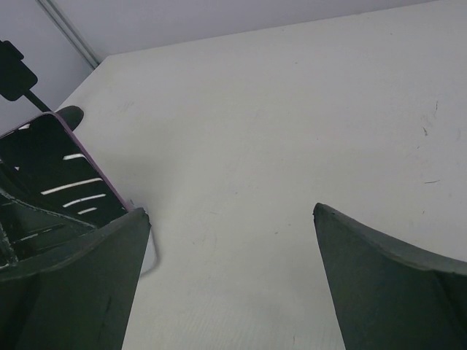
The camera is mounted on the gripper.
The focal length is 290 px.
how far r the fingers from the phone
[metres] Answer in a sentence. The separation between the fingertips and the phone measures 0.222 m.
